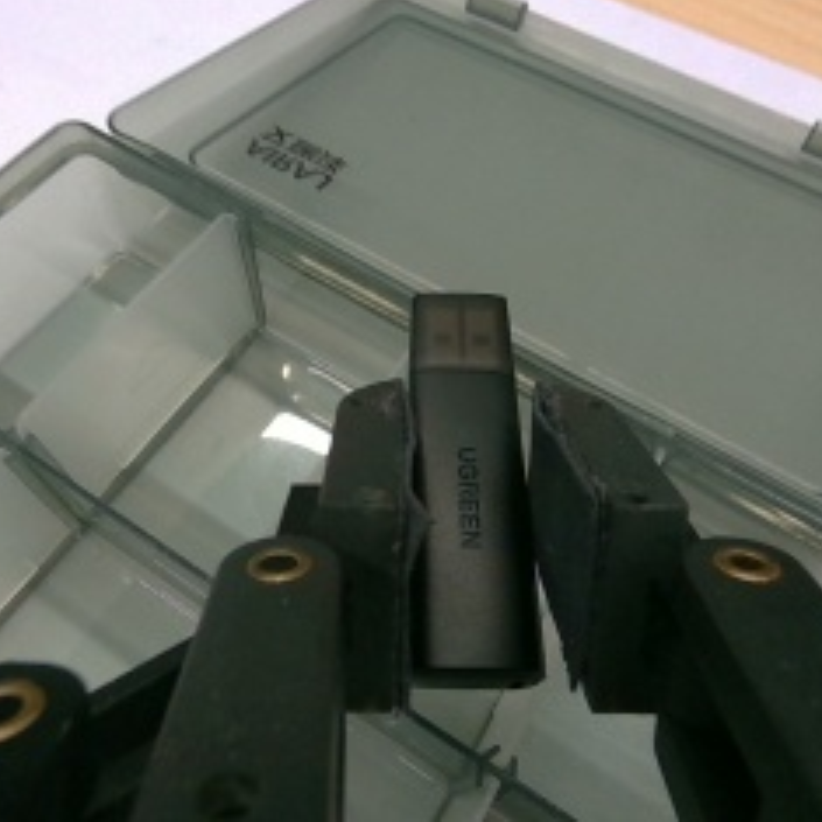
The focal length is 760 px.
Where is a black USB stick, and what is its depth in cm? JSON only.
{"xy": [473, 610], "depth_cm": 8.4}
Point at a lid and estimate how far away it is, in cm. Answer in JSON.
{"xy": [729, 260], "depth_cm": 20.7}
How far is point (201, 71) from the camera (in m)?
0.22
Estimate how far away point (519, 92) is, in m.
0.24
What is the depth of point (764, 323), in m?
0.20
